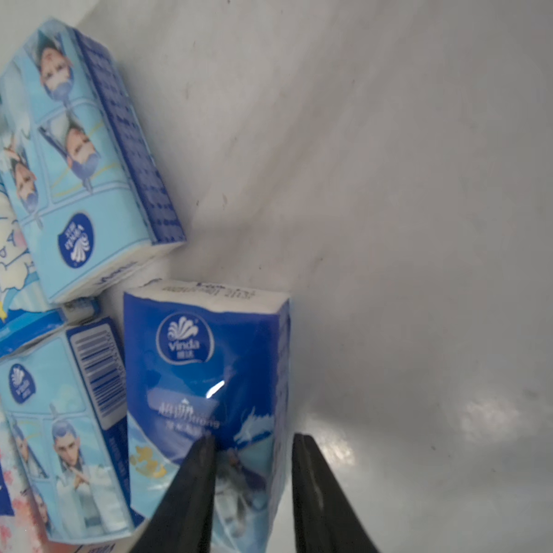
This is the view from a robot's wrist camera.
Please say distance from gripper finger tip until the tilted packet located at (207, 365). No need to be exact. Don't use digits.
four centimetres
